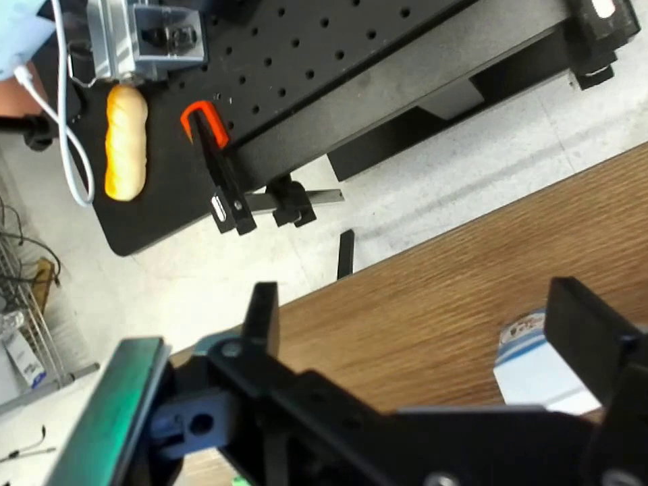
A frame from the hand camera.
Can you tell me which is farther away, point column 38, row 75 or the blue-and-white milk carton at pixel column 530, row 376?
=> Point column 38, row 75 is the farther one.
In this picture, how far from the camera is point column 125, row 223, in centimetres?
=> I'd estimate 47.0 centimetres.
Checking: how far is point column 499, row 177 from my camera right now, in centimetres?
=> Roughly 107.0 centimetres.
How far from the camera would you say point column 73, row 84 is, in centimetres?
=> I'd say 47.0 centimetres.
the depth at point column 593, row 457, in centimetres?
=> 7.2 centimetres or so.
